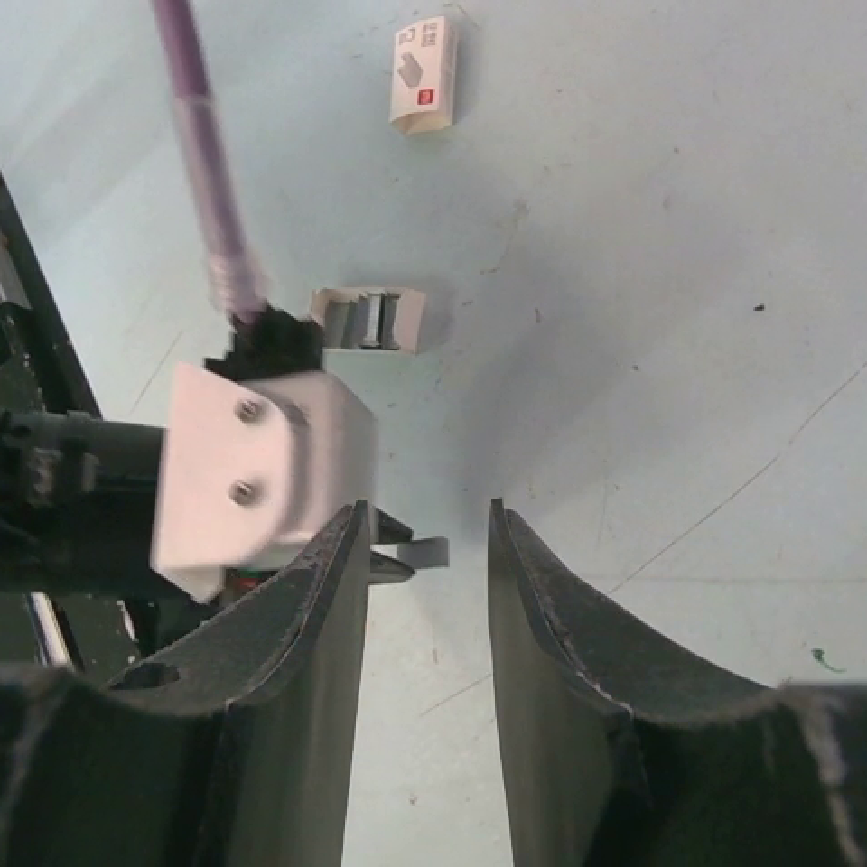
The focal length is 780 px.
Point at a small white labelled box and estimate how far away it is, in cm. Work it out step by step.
Pixel: (425, 46)
Opposite edges: (391, 74), (455, 77)
Apparent size = √((455 − 391)² + (77 − 74)²) = 64 px
True size ≈ 3.4 cm
Distance from the camera = focal length × true size ÷ apparent size = 780 × 3.4 ÷ 64 = 41.4 cm
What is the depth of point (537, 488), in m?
0.351
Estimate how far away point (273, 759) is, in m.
0.059
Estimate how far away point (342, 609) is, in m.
0.101
